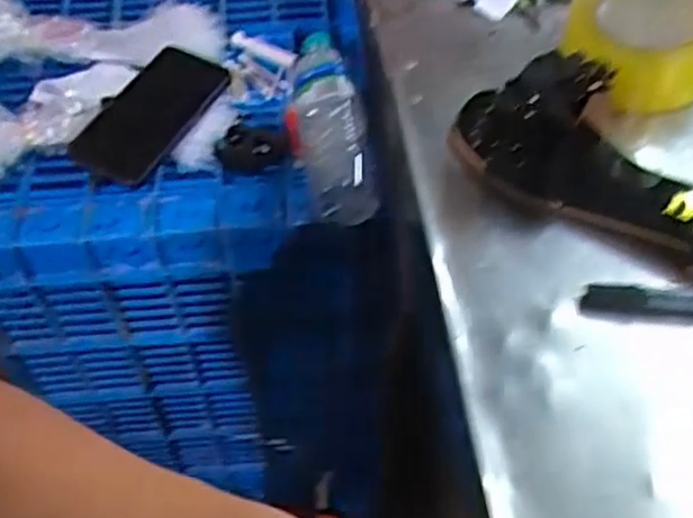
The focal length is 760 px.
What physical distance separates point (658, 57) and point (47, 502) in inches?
19.40

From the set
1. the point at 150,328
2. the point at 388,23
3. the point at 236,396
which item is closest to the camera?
the point at 388,23

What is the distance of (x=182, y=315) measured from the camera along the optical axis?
2.545 feet

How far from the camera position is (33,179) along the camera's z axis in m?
0.719

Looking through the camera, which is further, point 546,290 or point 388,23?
point 388,23

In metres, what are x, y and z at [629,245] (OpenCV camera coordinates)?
(0.189, -0.009, 0.498)

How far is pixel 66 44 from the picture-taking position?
2.593ft

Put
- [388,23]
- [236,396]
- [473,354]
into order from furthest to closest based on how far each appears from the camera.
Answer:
1. [236,396]
2. [388,23]
3. [473,354]

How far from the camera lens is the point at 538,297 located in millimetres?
482

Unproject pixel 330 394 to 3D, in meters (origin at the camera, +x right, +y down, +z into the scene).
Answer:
(-0.020, 0.170, 0.957)

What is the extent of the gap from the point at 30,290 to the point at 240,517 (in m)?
0.459

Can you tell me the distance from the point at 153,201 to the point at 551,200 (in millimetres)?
361

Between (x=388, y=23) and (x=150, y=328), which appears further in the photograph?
(x=150, y=328)

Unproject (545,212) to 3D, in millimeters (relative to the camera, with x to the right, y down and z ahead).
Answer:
(139, -32, 523)

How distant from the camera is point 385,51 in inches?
26.20

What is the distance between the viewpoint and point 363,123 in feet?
2.329

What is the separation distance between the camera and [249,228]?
0.680 metres

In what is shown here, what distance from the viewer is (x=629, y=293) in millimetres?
477

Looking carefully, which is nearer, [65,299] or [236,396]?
[65,299]

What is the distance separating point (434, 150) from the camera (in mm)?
592

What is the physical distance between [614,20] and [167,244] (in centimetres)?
42.6

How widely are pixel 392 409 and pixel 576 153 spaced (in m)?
0.499

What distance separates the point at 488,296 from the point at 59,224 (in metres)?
0.412
